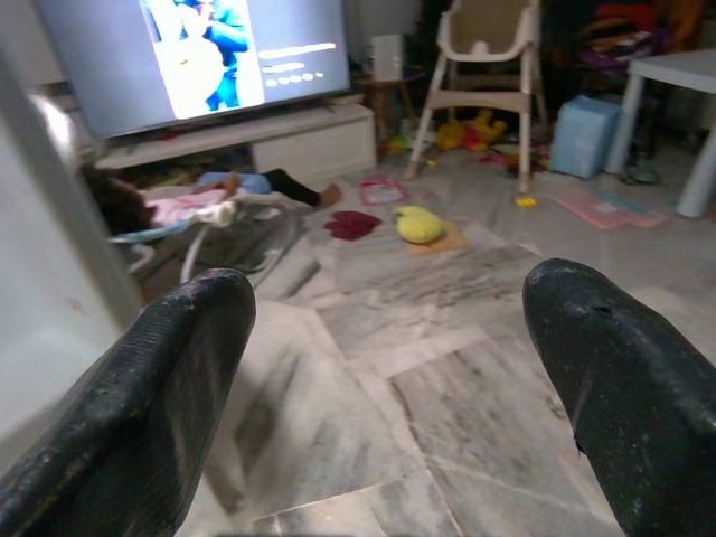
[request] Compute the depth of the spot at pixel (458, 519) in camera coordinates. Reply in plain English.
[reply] The camera sees the spot at pixel (458, 519) at a depth of 84.7 cm.
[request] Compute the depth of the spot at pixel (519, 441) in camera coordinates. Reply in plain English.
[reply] The camera sees the spot at pixel (519, 441) at a depth of 96.9 cm.
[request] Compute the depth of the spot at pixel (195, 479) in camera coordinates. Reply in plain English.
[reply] The camera sees the spot at pixel (195, 479) at a depth of 7.3 cm.
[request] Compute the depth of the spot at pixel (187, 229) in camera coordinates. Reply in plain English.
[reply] The camera sees the spot at pixel (187, 229) at a depth of 127.5 cm.
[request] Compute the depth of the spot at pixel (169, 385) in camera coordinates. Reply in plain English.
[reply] The camera sees the spot at pixel (169, 385) at a depth of 6.1 cm.
